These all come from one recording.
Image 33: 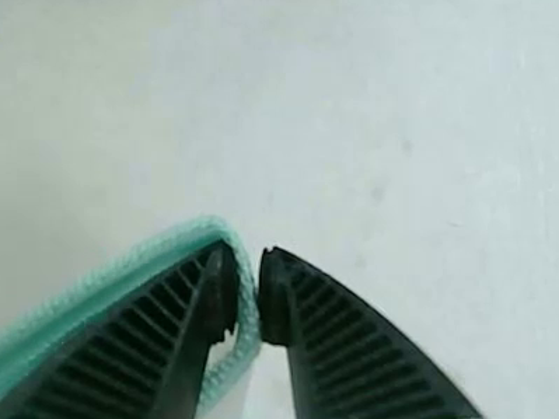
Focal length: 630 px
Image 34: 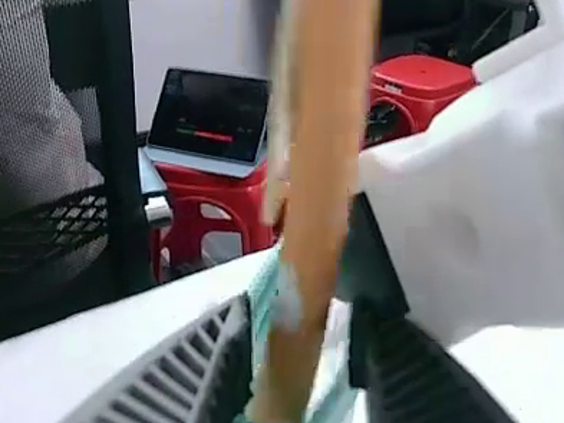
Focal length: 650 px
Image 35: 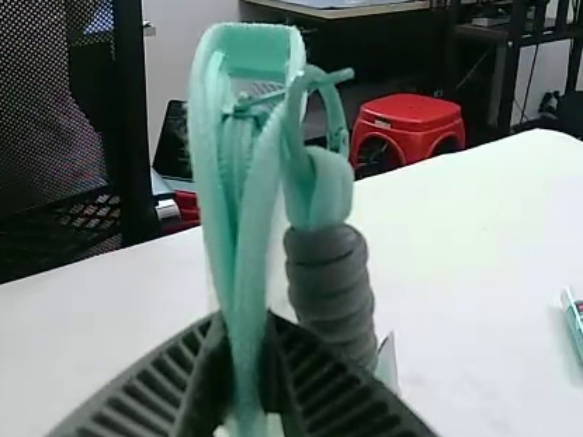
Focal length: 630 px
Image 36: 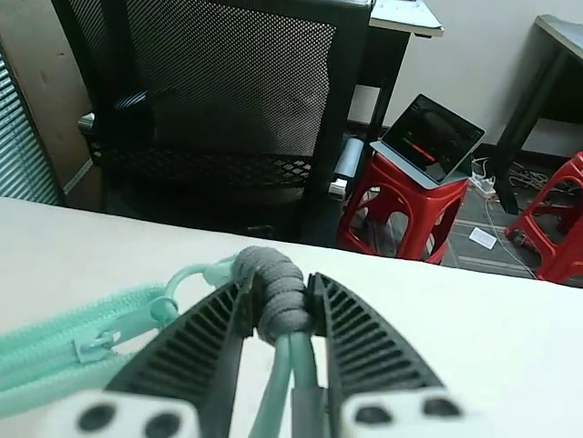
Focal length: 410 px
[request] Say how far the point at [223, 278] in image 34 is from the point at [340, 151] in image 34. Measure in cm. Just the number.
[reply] 40
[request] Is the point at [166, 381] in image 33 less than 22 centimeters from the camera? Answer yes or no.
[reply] Yes.
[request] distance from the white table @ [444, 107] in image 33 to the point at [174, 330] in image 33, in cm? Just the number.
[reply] 29
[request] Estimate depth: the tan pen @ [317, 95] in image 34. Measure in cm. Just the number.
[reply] 11
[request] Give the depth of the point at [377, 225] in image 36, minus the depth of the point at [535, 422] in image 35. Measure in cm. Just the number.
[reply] 131
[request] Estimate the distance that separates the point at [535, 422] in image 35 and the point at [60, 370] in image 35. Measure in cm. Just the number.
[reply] 27
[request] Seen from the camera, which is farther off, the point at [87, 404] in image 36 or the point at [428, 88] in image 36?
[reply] point at [428, 88] in image 36
